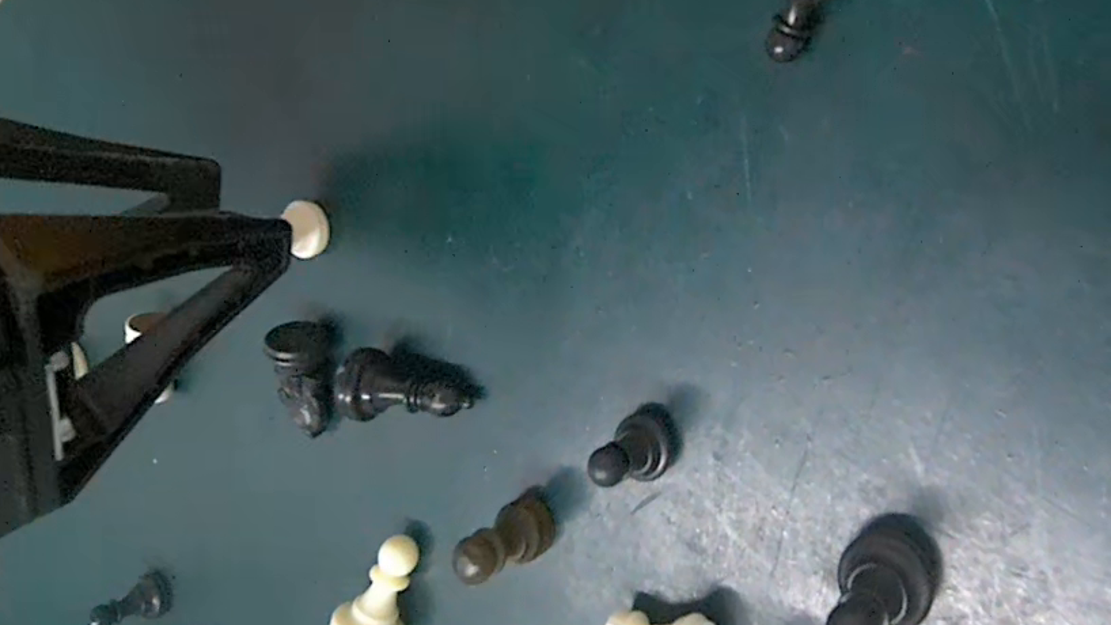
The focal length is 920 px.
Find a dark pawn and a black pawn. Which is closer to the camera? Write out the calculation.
Dark pawn: pixel (887, 565), depth ≈ 19.6 cm
Black pawn: pixel (524, 526), depth ≈ 24.3 cm
Depths: 19.6 < 24.3
Closer: dark pawn
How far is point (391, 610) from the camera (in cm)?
27.2
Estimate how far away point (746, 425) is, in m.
0.218
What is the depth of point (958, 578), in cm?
19.9
